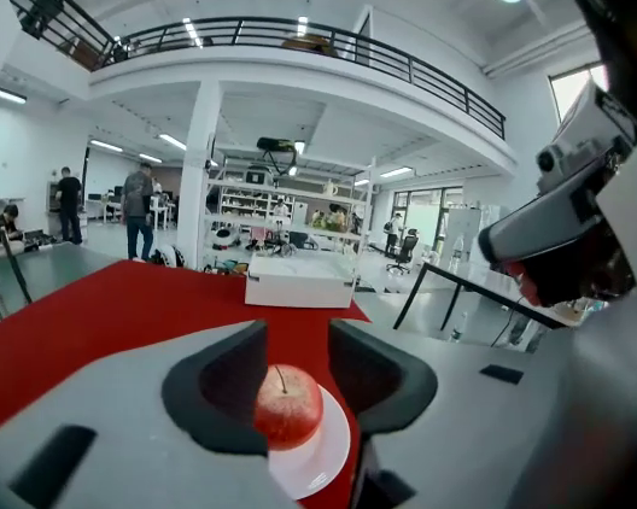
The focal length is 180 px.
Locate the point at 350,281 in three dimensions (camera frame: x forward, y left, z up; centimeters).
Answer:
(43.2, -7.6, -6.4)

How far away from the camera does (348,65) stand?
1473mm

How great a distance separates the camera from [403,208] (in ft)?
18.46

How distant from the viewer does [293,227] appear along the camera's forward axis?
2046 mm

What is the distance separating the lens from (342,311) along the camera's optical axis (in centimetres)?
43.6

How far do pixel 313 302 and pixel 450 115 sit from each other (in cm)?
318.6

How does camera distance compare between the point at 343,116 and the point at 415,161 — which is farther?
the point at 415,161

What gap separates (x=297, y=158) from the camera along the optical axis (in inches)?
74.34

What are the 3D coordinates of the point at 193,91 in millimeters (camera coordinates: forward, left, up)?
(1467, 1586, 2107)

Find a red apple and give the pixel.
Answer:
(287,409)

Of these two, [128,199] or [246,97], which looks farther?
[246,97]

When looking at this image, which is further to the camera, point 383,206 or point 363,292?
point 383,206

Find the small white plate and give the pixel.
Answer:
[329, 464]

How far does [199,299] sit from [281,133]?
4.12 meters

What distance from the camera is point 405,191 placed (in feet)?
17.69

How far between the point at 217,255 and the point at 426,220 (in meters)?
5.69

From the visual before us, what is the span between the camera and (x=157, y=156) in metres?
3.88

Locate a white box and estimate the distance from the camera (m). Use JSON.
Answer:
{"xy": [299, 284], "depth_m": 0.403}

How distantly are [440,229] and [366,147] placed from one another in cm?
321.8

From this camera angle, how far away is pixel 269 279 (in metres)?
0.38
